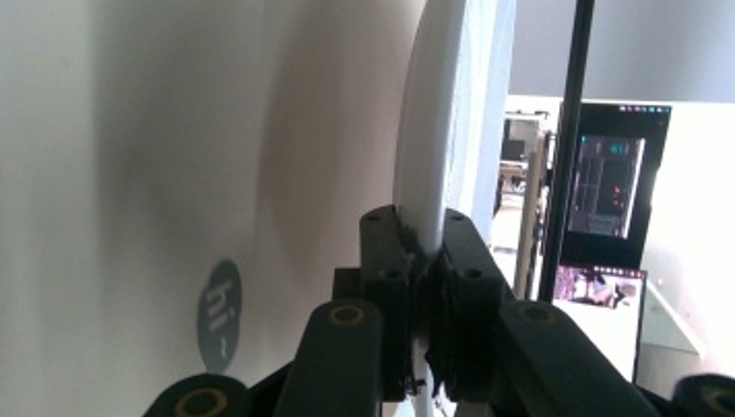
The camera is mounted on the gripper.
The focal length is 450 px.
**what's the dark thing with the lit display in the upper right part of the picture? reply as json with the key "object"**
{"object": "monitor"}

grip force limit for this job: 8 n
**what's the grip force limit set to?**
8 n

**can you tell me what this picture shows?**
a black gripper is holding the edge of a pale object with a dark oval label on its surface, with lit screens and shelving in a bright room behind it.

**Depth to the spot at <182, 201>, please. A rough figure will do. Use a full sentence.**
Relative to the camera, the spot at <182, 201> sits at a depth of 107 mm.

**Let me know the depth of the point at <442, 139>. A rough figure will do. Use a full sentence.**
The point at <442, 139> is at a depth of 90 mm.

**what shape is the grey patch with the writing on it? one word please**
oval

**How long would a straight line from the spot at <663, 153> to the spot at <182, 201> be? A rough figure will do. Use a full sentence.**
The spot at <182, 201> lies at a distance from the spot at <663, 153> of about 1761 mm.

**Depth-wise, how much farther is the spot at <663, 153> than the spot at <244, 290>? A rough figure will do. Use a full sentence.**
Depth-wise, the spot at <663, 153> exceeds the spot at <244, 290> by 1376 mm.

